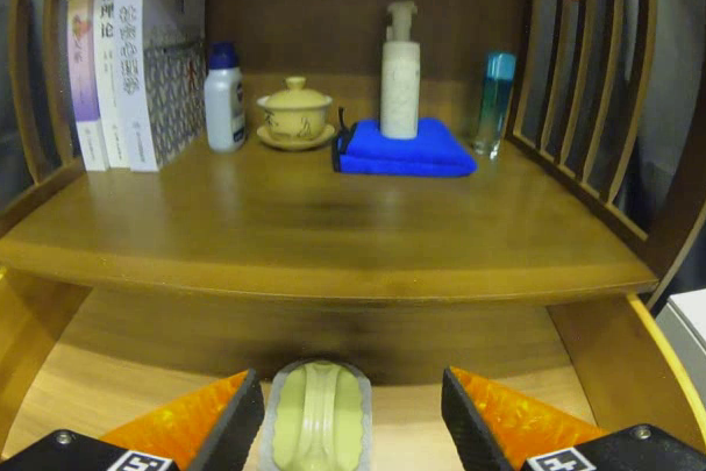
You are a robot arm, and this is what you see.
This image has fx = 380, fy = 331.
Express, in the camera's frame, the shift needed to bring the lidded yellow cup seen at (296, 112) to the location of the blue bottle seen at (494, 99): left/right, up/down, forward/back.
22.0 centimetres to the right, then 3.2 centimetres up, then 2.4 centimetres forward.
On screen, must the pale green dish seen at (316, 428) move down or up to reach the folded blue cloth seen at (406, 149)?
Up.
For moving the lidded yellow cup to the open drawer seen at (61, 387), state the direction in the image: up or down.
Down.
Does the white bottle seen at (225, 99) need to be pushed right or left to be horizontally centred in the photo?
Right.
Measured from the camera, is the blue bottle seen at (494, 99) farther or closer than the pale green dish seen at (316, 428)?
Farther.
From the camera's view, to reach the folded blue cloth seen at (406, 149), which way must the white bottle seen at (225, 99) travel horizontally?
Right.
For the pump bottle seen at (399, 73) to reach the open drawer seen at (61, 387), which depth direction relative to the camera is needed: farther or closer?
Closer.
